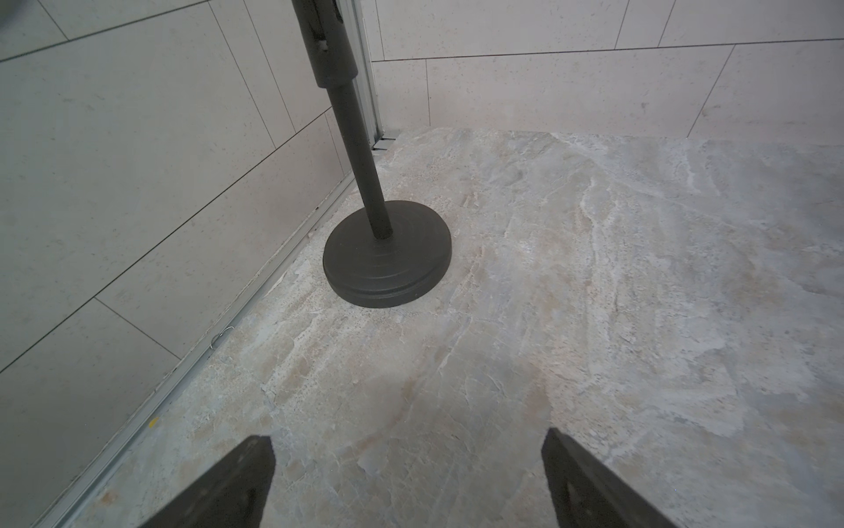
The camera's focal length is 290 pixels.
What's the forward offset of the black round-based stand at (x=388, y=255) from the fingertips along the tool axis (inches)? 6.0 in
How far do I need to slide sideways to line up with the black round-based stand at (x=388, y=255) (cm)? 1.7 cm to the left
